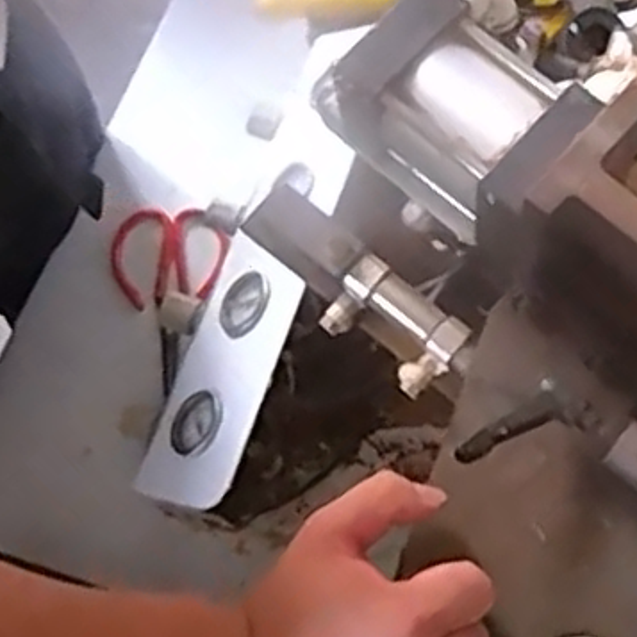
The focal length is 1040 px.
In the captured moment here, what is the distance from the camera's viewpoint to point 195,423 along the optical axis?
0.710 m

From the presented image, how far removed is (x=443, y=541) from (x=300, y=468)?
0.331 metres

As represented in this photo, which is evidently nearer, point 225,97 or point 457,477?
point 457,477

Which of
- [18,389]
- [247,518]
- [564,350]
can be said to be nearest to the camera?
[564,350]

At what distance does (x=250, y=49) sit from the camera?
0.896 m

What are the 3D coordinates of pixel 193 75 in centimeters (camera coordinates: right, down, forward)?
(-10.4, -20.6, 89.9)

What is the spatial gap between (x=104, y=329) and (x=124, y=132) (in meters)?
0.167

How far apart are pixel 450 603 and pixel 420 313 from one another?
169 millimetres

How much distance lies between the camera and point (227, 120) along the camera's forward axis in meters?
0.897

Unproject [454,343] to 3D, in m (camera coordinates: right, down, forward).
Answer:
(0.073, 0.013, 0.556)

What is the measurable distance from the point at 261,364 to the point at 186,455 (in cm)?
7.7

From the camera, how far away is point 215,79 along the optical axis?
90.0cm

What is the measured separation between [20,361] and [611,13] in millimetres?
578

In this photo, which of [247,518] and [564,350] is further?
[247,518]

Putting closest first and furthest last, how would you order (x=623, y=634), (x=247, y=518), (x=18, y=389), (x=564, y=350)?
(x=623, y=634) → (x=564, y=350) → (x=247, y=518) → (x=18, y=389)

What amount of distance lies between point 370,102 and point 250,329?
10.01 inches

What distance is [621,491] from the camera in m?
0.495

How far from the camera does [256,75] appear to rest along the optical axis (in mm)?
897

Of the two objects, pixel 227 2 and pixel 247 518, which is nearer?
pixel 247 518

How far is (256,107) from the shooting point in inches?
35.04

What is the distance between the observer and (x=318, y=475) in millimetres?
828

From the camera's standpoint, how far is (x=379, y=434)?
83.6 centimetres

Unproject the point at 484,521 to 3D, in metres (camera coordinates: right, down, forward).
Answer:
(0.082, 0.100, 0.505)
